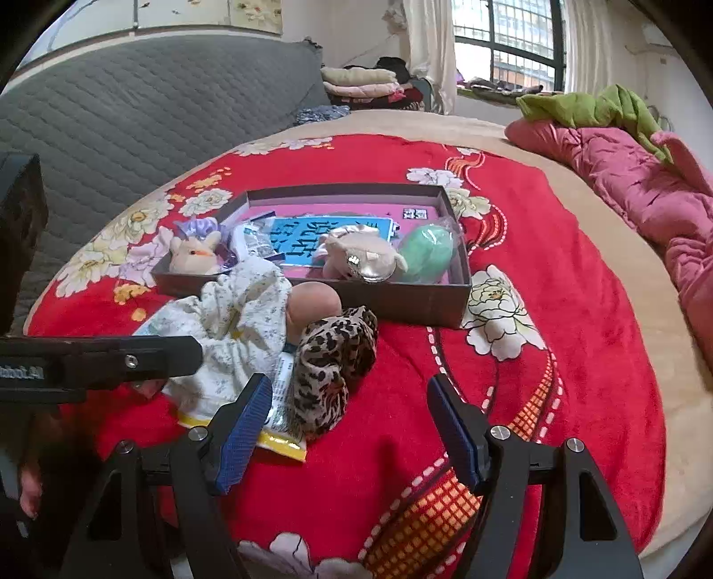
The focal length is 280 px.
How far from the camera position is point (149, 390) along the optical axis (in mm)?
159

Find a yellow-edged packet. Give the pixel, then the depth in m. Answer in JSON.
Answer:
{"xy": [281, 439], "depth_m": 0.131}

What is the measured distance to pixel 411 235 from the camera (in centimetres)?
20.7

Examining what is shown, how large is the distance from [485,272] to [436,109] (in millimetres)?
2560

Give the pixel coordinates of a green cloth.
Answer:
[588, 107]

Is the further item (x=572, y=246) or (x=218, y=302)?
(x=572, y=246)

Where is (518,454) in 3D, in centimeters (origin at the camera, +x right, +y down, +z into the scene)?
(4.9, 4.3, 6.1)

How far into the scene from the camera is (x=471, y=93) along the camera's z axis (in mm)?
1895

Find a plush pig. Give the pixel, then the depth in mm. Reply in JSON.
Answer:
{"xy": [357, 258], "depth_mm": 176}

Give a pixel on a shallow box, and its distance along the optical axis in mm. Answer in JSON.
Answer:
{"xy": [401, 303], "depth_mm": 192}

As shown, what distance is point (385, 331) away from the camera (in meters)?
0.199

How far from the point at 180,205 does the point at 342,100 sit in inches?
64.86

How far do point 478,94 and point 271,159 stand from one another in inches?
101.64

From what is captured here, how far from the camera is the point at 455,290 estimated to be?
0.579 ft

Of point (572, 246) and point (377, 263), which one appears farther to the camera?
point (572, 246)

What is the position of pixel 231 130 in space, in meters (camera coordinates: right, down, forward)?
(-0.454, -0.659, 0.811)

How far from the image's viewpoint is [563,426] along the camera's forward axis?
112 mm

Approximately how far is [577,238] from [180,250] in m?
0.486

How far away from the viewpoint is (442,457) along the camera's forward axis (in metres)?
0.131

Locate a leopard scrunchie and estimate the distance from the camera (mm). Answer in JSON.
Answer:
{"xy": [332, 363], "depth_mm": 132}

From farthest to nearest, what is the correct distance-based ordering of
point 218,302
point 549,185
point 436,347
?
1. point 549,185
2. point 436,347
3. point 218,302

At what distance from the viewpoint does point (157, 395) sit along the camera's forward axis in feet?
0.546

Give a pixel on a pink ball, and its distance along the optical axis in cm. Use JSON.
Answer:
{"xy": [312, 307], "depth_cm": 14.8}
